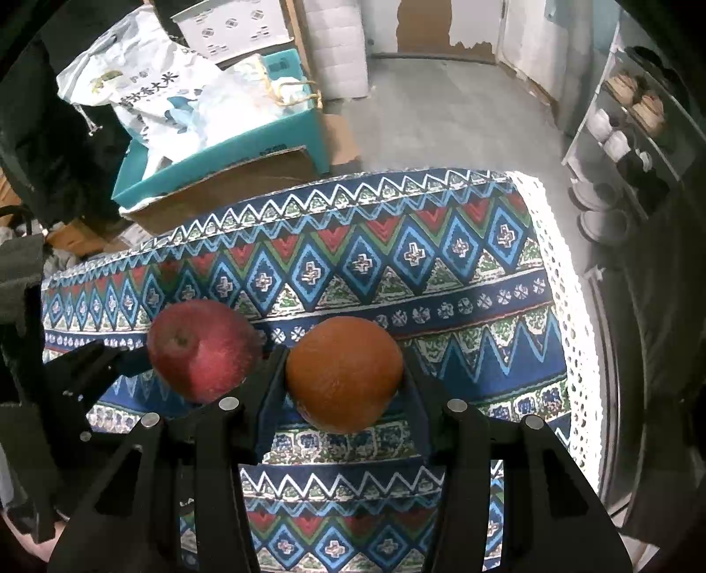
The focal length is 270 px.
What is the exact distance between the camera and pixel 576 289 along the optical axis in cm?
13.9

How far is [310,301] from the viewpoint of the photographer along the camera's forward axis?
18.8 centimetres

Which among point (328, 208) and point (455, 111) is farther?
point (455, 111)

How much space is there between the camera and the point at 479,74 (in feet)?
2.947

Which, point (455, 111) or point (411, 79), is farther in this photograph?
point (411, 79)

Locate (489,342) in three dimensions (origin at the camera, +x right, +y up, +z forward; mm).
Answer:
(94, -37, 154)

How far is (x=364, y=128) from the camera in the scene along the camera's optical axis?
77.6cm

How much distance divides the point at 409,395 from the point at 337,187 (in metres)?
0.156

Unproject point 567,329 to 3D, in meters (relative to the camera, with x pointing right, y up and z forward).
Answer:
(0.148, -0.029, 0.131)

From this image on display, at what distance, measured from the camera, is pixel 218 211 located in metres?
0.206

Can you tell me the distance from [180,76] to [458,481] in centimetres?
59.0

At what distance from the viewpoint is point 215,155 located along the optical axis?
0.307 meters

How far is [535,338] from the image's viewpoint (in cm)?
13.9

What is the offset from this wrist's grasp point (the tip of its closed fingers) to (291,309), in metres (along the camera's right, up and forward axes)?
(-0.036, 0.020, 0.060)

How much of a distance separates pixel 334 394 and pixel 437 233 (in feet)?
0.435

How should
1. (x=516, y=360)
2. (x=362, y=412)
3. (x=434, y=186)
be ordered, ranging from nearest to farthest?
(x=362, y=412), (x=516, y=360), (x=434, y=186)

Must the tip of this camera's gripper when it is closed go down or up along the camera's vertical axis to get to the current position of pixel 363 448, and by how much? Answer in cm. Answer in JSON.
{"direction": "down", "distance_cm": 6.7}

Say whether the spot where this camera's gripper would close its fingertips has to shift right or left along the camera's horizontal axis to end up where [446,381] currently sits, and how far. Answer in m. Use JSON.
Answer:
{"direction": "right", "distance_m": 0.065}

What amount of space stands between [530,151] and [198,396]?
104.6 centimetres

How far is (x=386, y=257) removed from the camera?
18.5 cm

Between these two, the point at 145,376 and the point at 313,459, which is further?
the point at 145,376

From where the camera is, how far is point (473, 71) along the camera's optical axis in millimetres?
909

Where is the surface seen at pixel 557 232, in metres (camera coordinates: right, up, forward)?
(0.165, 0.040, 0.157)

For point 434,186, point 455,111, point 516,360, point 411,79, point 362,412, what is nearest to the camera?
point 362,412

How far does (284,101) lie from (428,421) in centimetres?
38.6

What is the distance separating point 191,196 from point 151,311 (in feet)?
0.767

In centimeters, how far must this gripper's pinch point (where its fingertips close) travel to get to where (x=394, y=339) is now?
5.4
